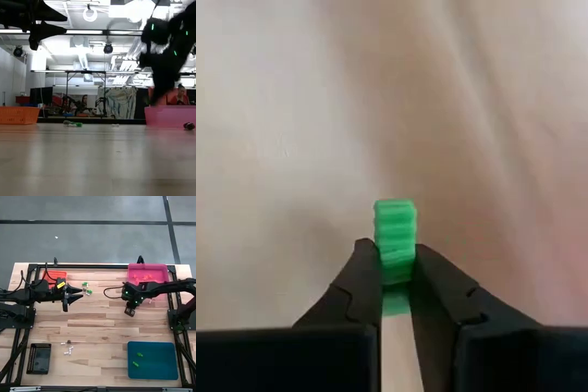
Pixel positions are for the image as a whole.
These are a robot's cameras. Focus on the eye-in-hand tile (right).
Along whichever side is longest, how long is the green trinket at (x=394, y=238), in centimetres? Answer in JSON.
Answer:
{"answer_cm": 3.1}
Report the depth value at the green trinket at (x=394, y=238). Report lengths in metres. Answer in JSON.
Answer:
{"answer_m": 0.096}
